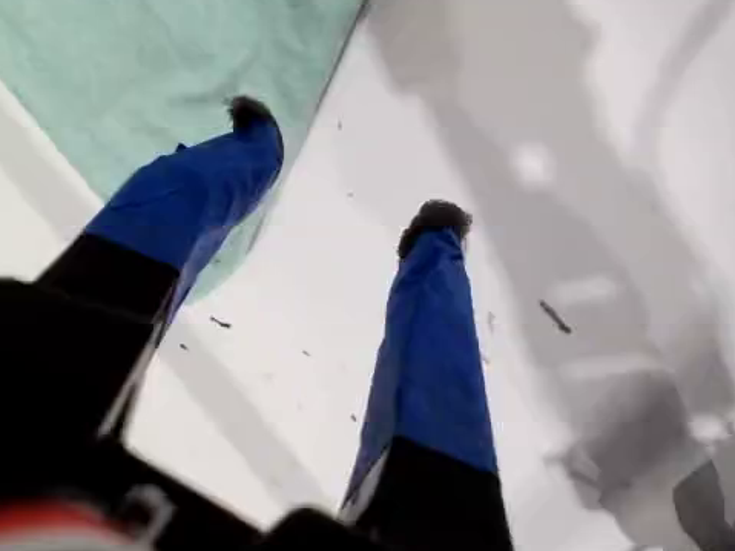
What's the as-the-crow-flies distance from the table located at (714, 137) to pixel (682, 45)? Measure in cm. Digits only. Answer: 3
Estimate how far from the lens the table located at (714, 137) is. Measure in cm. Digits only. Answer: 21
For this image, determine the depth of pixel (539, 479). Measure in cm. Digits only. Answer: 29
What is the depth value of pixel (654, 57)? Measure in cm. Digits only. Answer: 21
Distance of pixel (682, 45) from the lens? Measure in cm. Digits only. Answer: 20
